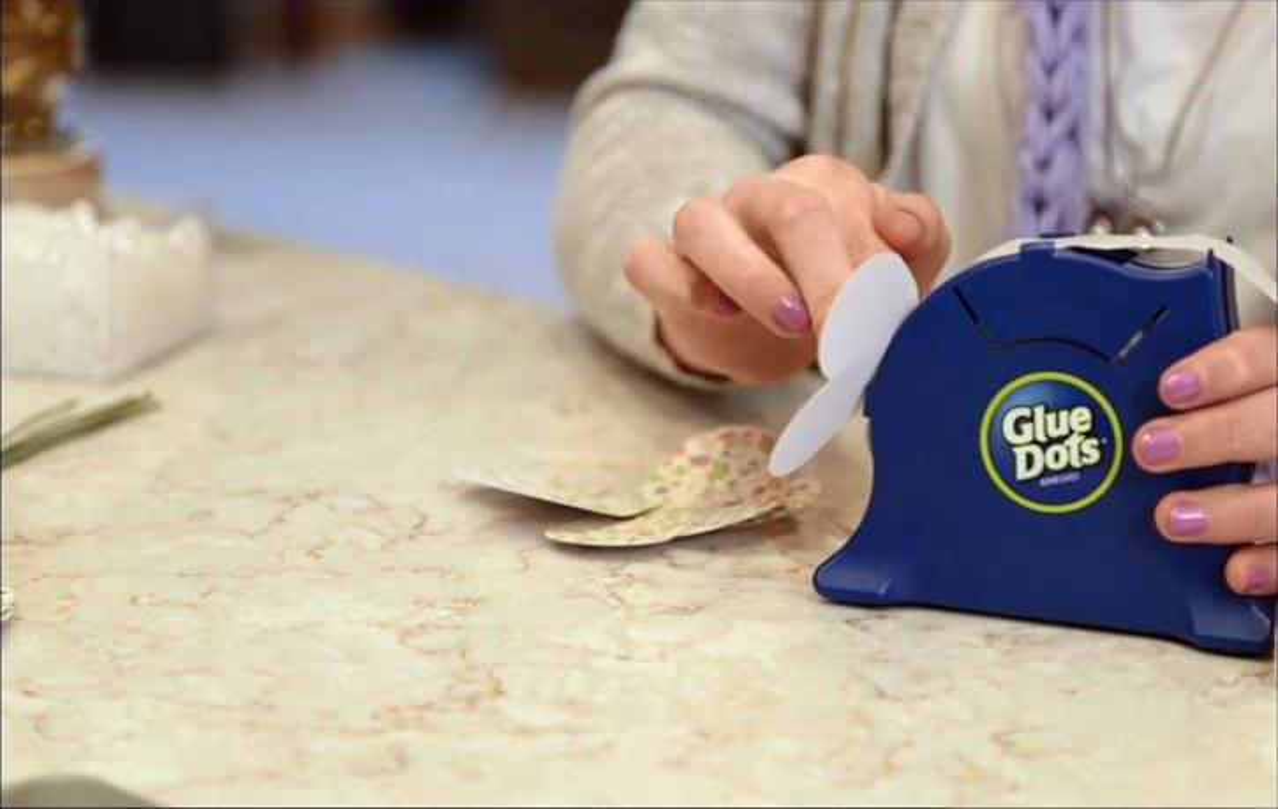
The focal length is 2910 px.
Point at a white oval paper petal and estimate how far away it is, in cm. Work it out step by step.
Location: (822, 416)
Edges: (772, 473), (875, 356)
Apparent size = sqrt((875 - 772)**2 + (473 - 356)**2) = 156 px
Actual size ~ 4.6 cm
Depth = focal length * actual size / apparent size = 2910 * 4.6 / 156 = 85.8 cm
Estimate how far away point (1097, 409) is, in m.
0.836
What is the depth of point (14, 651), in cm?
81.9
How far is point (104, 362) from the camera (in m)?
1.086
